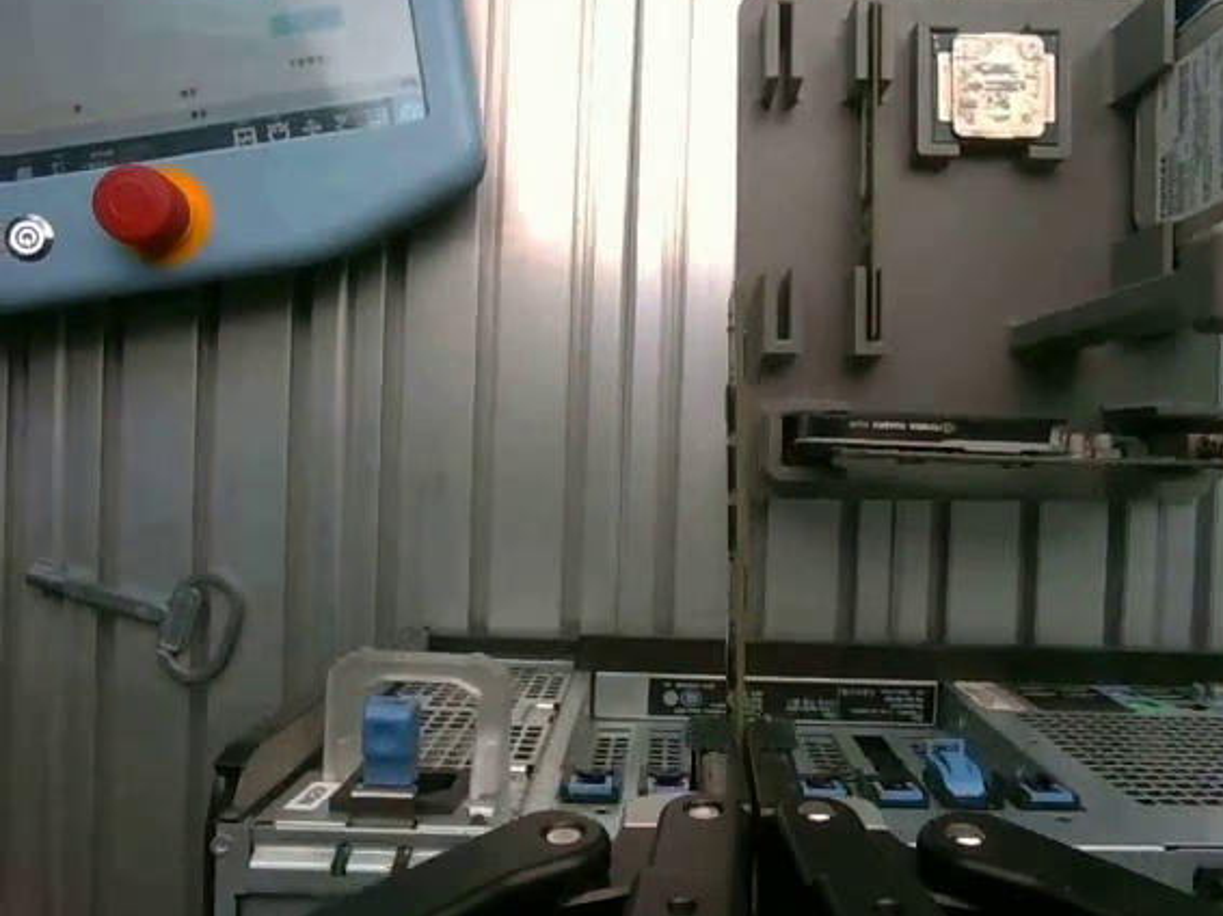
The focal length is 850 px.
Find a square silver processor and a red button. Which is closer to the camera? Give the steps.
Square silver processor: pixel (997, 76), depth ≈ 34.8 cm
Red button: pixel (141, 206), depth ≈ 30.1 cm
Comparison: 30.1 < 34.8
Closer: red button
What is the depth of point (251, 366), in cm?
36.1
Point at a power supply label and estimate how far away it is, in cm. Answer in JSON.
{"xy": [800, 701], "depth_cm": 35.1}
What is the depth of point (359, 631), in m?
0.361
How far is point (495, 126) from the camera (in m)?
0.363
